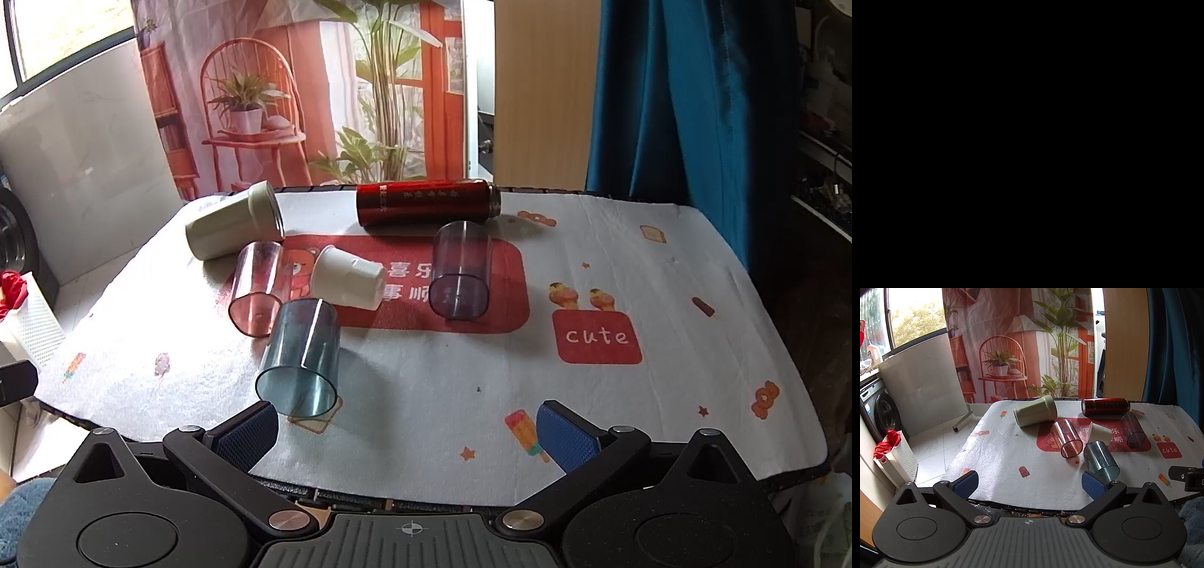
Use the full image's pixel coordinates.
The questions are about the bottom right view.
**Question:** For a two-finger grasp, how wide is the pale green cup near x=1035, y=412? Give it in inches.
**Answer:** 3.0 in.

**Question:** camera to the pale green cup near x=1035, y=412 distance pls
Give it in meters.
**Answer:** 0.523 m.

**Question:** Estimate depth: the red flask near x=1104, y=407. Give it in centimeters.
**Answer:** 54.2 cm.

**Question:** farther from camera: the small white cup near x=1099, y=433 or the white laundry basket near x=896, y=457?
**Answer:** The white laundry basket.

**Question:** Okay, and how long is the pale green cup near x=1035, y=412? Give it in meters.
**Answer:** 0.140 m.

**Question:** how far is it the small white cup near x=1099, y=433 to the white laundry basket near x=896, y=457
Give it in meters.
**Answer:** 1.229 m.

